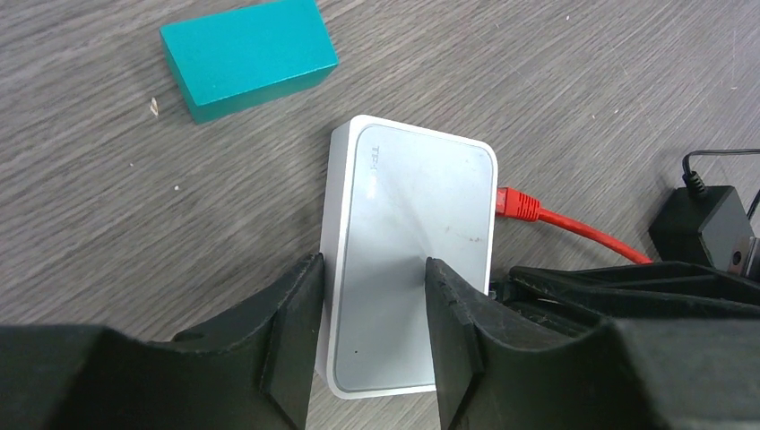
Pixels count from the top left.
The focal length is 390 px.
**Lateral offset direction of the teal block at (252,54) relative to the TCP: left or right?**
For the teal block at (252,54), it's left.

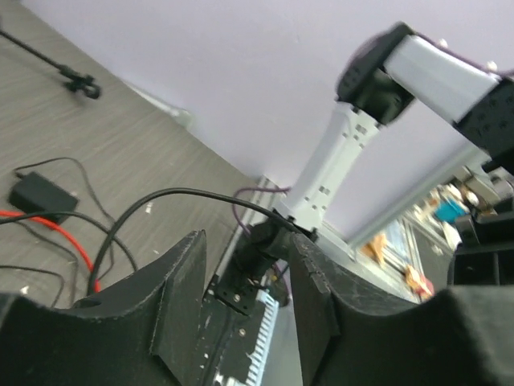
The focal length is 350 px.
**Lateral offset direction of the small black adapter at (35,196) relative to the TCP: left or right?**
For the small black adapter at (35,196), it's left.

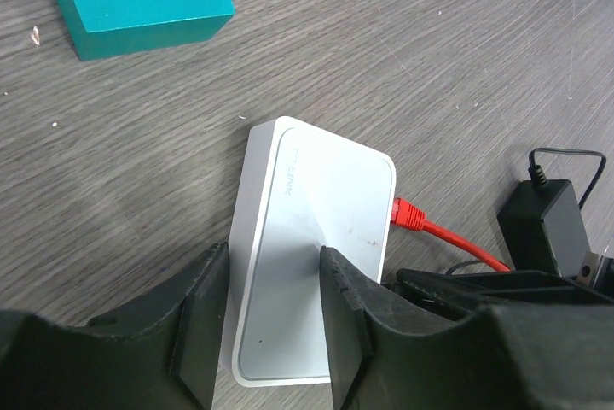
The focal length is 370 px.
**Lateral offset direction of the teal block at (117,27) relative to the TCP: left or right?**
For the teal block at (117,27), it's left.

